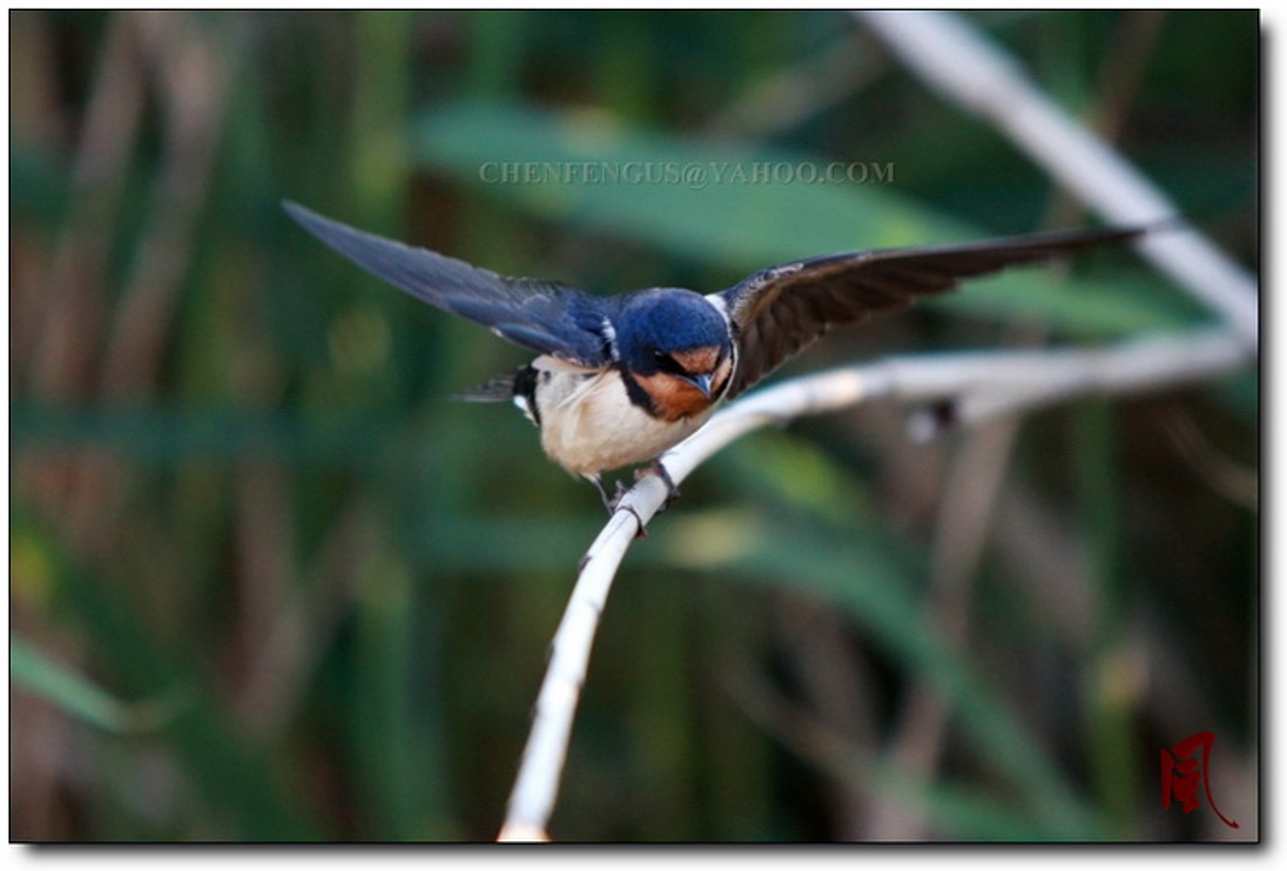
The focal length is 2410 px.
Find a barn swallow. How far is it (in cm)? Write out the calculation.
Location: (667, 333)
Endpoints: (291, 215), (1134, 236)
Size in pixels = √((1134 - 291)² + (236 - 215)²) = 843 px
Actual size ≈ 26.5 cm
Distance from the camera = focal length · actual size / size in pixels = 2410 · 26.5 / 843 = 75.8 cm
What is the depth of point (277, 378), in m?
1.093
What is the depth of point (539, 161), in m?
0.967
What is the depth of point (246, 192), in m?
1.071
